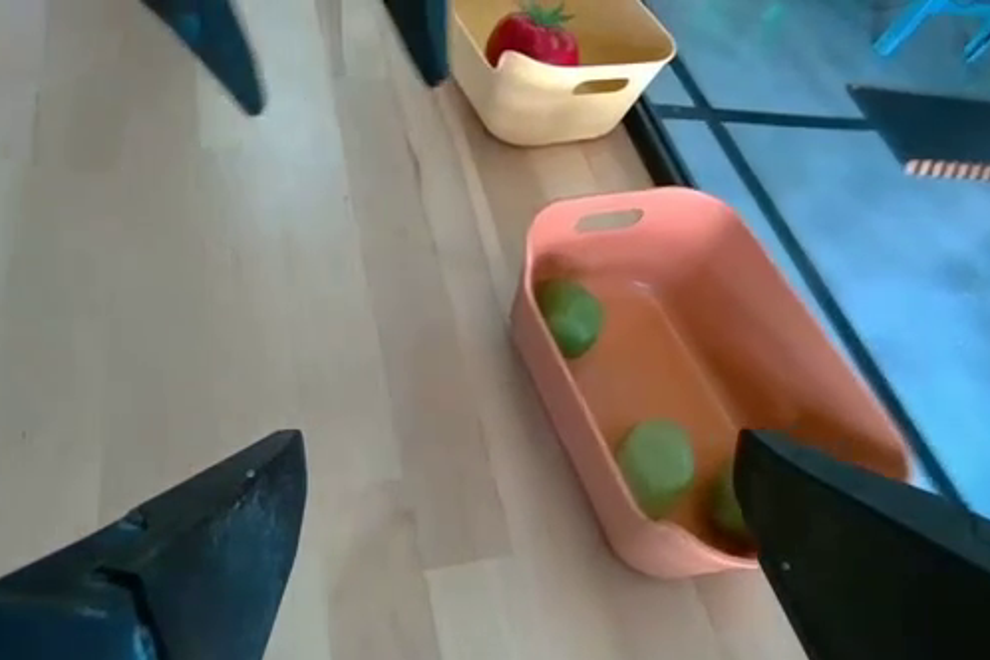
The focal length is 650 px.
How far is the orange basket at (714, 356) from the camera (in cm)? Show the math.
True size ≈ 15.2 cm
Opposite edges: (560, 437), (799, 302)
Apparent size = √((799 − 560)² + (437 − 302)²) = 274 px
Depth = focal length × true size / apparent size = 650 × 15.2 / 274 = 36.1 cm
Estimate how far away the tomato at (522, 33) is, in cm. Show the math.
True size ≈ 5.7 cm
Opposite edges: (492, 33), (569, 33)
Apparent size = 569 − 492 = 77 px
Depth = focal length × true size / apparent size = 650 × 5.7 / 77 = 48.1 cm
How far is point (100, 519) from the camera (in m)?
0.280
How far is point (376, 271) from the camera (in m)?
0.392
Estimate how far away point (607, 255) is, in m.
0.400
